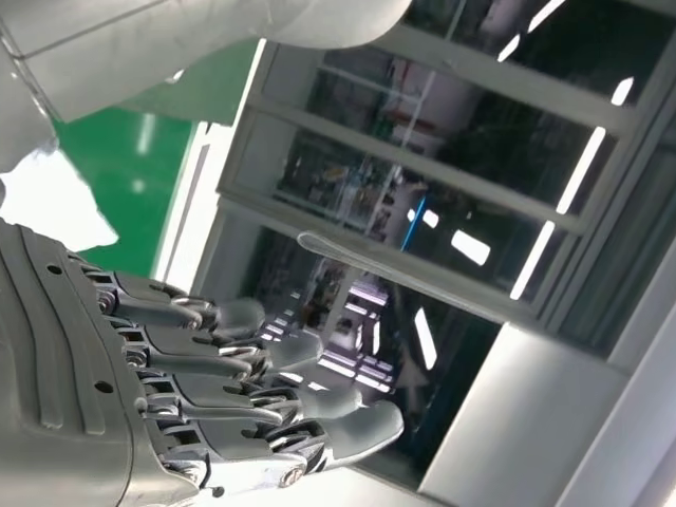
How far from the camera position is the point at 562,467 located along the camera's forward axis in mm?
2776

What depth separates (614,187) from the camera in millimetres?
2625

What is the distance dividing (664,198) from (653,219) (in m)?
0.122

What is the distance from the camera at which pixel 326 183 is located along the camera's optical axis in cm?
299.8

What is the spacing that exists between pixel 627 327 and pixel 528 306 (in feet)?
1.662

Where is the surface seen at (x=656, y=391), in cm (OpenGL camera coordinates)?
(169.3, -73.9, -256.1)

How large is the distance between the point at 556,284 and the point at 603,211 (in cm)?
47.1

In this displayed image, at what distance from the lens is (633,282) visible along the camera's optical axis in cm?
265.7

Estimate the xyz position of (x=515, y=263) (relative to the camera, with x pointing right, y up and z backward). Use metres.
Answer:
(1.072, -0.062, -2.866)

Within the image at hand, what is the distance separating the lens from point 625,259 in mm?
2665

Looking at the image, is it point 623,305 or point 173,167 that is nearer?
point 173,167

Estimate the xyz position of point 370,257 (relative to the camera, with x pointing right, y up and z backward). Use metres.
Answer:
(0.188, -0.023, -2.806)

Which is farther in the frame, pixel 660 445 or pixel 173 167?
pixel 660 445

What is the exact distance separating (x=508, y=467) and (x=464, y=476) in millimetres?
273

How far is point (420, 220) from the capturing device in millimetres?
2949

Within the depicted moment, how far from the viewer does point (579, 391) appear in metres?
2.727

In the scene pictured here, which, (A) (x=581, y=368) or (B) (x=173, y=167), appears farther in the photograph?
(A) (x=581, y=368)

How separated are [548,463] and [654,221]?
150.8 centimetres

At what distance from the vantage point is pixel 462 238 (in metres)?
2.920

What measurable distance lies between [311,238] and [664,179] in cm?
195.3

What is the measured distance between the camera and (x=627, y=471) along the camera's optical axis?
261.7 centimetres
